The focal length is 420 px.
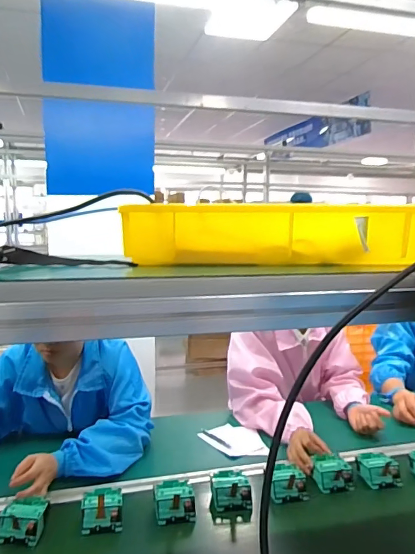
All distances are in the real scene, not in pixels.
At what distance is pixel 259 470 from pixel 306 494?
9.9cm

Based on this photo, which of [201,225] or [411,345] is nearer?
[201,225]

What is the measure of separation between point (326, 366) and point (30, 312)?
900 mm

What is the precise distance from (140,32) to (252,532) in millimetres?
1581

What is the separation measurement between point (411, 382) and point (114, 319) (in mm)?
1048

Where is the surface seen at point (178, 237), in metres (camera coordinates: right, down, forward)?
(-0.038, -0.049, 0.533)

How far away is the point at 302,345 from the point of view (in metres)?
1.292

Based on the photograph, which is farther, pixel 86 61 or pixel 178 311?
pixel 86 61

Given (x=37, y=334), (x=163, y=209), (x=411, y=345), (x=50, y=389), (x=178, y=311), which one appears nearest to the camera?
(x=163, y=209)

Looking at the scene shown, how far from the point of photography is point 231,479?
84.3cm

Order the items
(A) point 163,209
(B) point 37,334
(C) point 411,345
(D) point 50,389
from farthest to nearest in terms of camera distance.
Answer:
(C) point 411,345 > (D) point 50,389 > (B) point 37,334 > (A) point 163,209

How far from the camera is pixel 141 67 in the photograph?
1609mm

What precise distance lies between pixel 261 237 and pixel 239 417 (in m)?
0.763

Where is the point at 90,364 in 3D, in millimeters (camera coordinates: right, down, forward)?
(-297, 221, 1038)

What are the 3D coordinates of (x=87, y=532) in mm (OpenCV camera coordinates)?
(-218, 459, 739)

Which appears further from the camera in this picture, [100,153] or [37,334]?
[100,153]

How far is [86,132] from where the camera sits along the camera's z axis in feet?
5.071

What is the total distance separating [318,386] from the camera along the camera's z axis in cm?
135.3

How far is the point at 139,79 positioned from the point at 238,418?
128.8cm

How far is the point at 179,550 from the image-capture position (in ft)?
2.270

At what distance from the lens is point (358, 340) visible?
2.764m

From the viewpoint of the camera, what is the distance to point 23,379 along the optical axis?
101.5cm

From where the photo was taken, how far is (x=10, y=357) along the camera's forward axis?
1.017 metres
